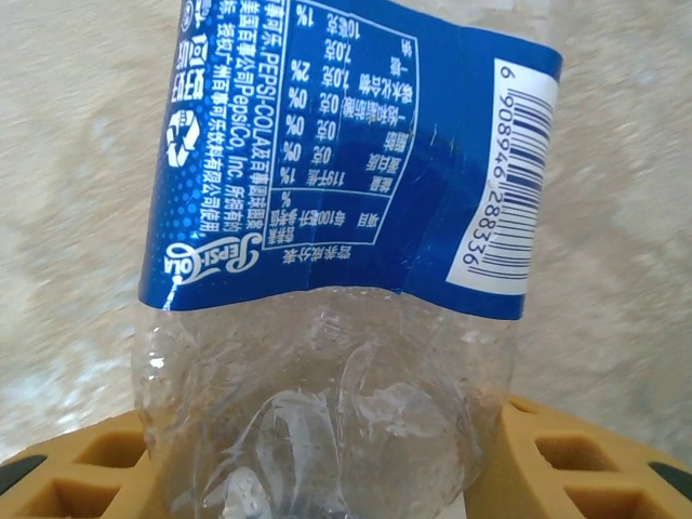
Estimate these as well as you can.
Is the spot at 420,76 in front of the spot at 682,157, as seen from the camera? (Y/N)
Y.
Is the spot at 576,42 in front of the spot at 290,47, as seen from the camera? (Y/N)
N.
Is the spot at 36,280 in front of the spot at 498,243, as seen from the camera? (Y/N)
N.
